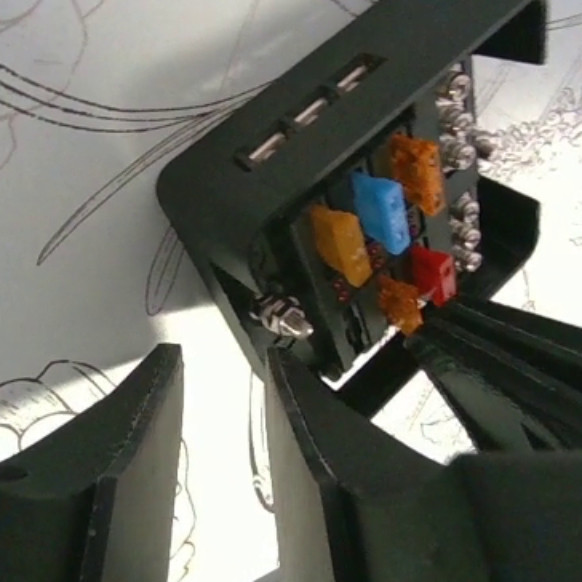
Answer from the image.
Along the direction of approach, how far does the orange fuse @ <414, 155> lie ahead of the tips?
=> 22 mm
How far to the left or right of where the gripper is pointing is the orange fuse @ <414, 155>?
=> 45 mm right
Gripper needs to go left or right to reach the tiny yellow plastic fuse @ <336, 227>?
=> right
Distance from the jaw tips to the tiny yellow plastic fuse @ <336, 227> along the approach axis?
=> 6 mm
